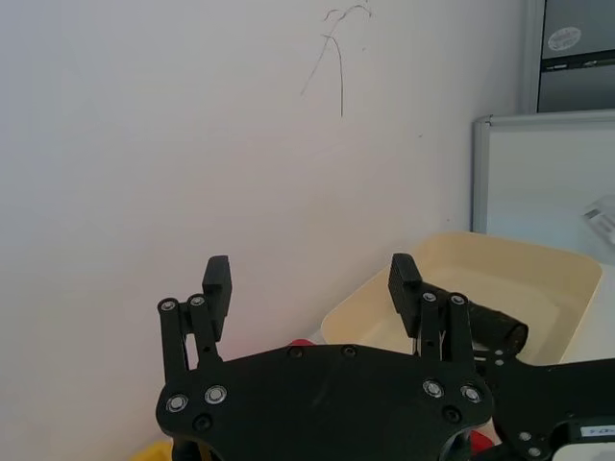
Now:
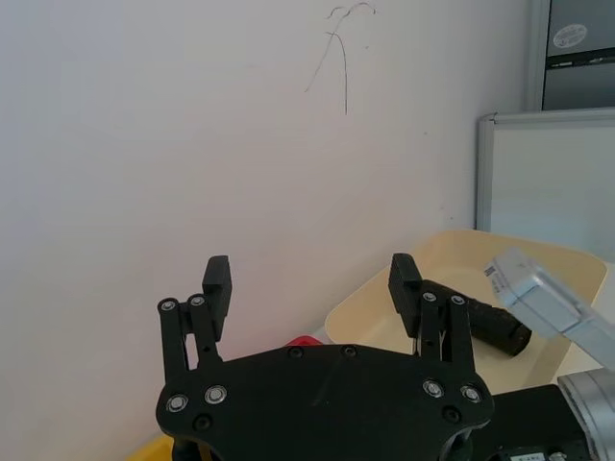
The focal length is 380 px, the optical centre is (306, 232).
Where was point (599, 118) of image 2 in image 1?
[593, 120]
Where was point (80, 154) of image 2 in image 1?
[74, 156]
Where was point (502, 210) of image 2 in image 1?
[498, 212]
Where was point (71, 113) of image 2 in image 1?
[65, 116]
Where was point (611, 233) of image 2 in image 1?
[607, 235]
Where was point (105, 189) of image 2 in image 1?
[100, 192]
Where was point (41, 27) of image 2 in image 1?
[35, 29]
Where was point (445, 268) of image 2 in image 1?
[442, 270]
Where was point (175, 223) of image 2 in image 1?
[171, 226]
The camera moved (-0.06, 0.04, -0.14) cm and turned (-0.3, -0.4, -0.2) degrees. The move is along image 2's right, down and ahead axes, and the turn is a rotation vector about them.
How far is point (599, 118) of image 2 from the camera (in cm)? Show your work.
Same point in image 1: (593, 120)
Lens distortion: small
Without the rotation = (593, 120) rotated by (0.3, 0.4, 0.2) degrees = (598, 118)
Shift in x = 598 − 599 = -1 px, too small to triangulate
Estimated depth ≈ 68.7 cm
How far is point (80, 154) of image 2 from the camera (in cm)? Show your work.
Same point in image 1: (74, 156)
Lens distortion: small
Without the rotation = (74, 156) rotated by (0.3, 0.4, 0.2) degrees = (78, 153)
Shift in x = 78 − 80 = -2 px, too small to triangulate
Estimated depth ≈ 31.2 cm
